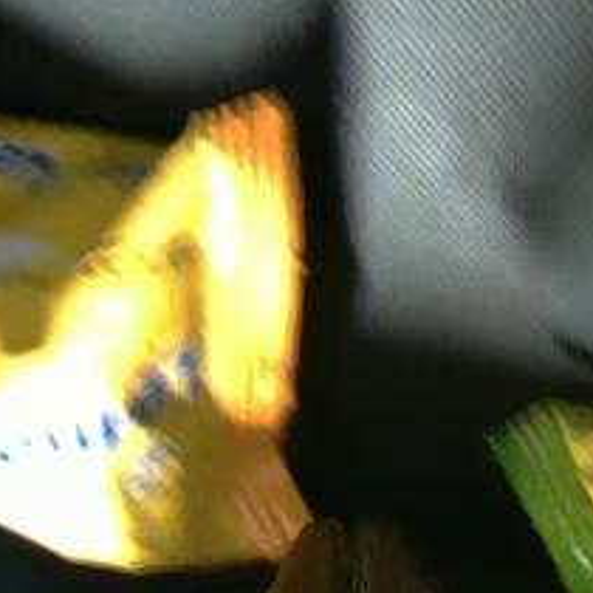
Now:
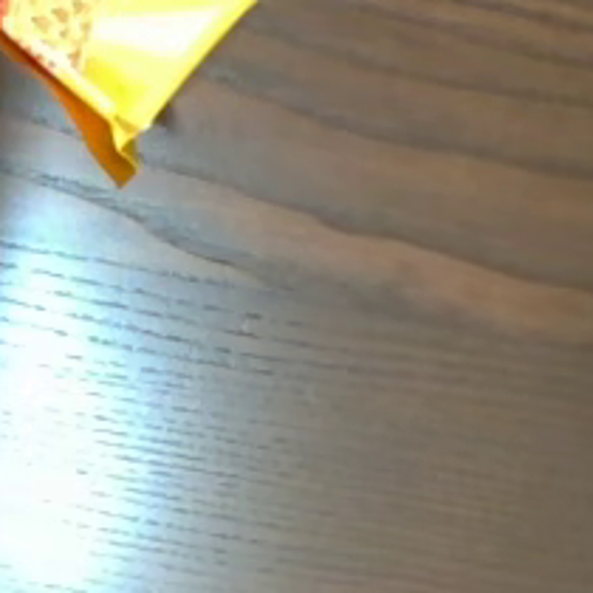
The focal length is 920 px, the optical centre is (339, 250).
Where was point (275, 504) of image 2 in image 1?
out of view
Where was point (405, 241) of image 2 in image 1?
out of view
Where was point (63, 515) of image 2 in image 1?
out of view
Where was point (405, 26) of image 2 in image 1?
out of view
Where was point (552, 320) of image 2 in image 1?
out of view
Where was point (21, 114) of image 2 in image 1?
out of view
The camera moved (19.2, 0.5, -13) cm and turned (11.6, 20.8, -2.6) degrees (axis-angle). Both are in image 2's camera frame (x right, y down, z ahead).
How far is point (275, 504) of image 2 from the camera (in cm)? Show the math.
Match in image 1: out of view, so can't triangulate
Depth ≈ 26.8 cm
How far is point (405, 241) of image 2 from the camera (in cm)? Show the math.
Match in image 1: out of view, so can't triangulate
Depth ≈ 23.8 cm
